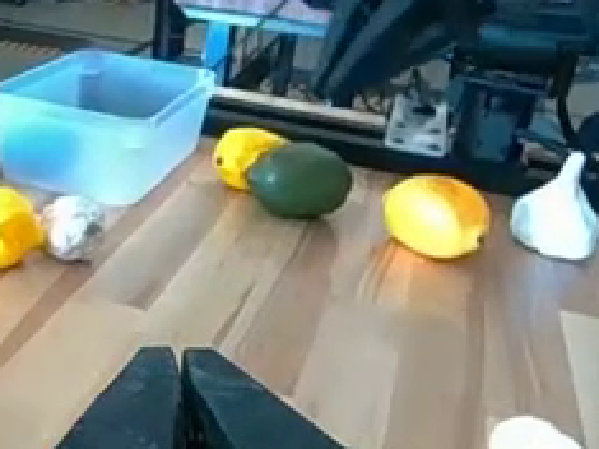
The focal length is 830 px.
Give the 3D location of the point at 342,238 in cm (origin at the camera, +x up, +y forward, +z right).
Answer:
(-1.0, 59.2, 2.7)

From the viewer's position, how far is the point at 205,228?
0.571 m

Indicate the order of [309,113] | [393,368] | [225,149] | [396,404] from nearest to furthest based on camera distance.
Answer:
[396,404], [393,368], [225,149], [309,113]

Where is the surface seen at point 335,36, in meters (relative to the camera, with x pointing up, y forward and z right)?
(0.096, 0.440, 0.016)

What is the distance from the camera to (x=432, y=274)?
563 millimetres

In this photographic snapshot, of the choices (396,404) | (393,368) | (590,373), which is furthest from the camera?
(590,373)

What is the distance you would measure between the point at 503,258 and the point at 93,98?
0.379 m

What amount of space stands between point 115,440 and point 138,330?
367mm

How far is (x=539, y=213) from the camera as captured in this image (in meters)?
0.625

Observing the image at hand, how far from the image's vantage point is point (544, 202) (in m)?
0.624

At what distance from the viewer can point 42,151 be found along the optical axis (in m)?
0.588

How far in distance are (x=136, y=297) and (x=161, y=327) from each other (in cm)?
3.6

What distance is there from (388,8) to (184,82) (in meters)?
0.340

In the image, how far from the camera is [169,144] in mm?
636

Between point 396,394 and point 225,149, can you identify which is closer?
point 396,394

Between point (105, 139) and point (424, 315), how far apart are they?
243 millimetres

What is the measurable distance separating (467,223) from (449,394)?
0.163 meters

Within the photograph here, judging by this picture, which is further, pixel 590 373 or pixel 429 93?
pixel 429 93

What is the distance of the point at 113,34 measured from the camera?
191.49 inches

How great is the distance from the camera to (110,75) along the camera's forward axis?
2.443 ft

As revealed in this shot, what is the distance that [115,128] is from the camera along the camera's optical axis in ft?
1.859

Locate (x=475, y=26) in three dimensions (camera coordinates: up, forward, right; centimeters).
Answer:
(9.8, 44.1, 8.3)
